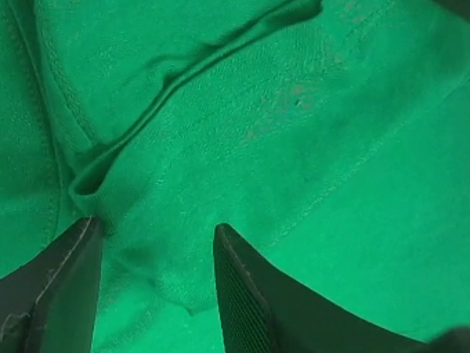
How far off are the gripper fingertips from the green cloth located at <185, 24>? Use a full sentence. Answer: The green cloth located at <185, 24> lies roughly 5.9cm from the fingertips.
